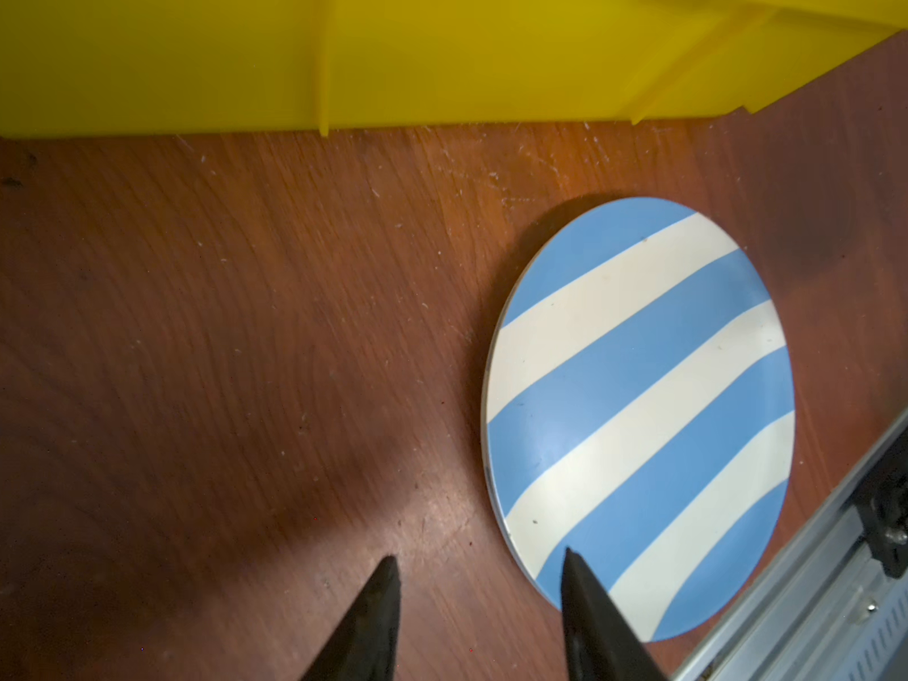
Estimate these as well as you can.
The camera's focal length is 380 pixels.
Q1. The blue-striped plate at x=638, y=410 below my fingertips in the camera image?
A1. No.

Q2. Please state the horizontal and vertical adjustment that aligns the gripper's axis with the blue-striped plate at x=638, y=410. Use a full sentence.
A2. The sideways and vertical offset from the gripper's axis to the blue-striped plate at x=638, y=410 is 8.2 cm to the right and 2.5 cm down.

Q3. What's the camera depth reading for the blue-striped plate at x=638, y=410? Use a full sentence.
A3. From the viewpoint of this photo, the blue-striped plate is 19.8 cm away.

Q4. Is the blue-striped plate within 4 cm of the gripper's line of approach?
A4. no

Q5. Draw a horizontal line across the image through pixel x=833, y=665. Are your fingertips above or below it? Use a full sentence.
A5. In the image, the fingertips are above pixel x=833, y=665.

